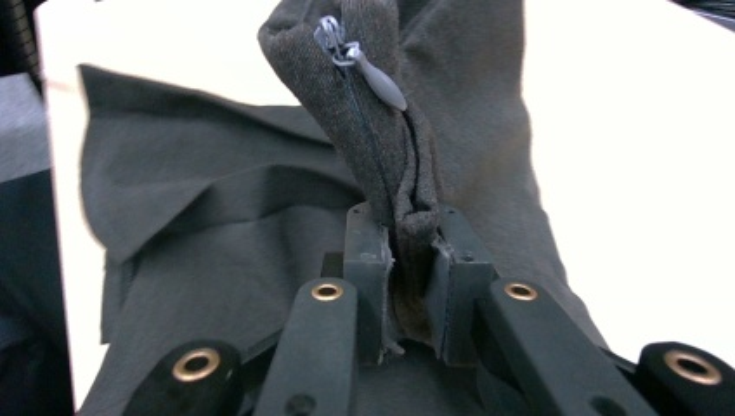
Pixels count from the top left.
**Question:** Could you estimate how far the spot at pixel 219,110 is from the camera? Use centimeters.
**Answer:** 27.9

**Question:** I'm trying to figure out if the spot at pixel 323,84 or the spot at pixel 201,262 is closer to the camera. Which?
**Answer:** spot at pixel 323,84

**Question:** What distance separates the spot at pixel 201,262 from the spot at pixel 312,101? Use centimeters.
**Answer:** 16.8

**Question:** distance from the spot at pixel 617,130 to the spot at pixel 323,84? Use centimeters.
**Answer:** 28.9

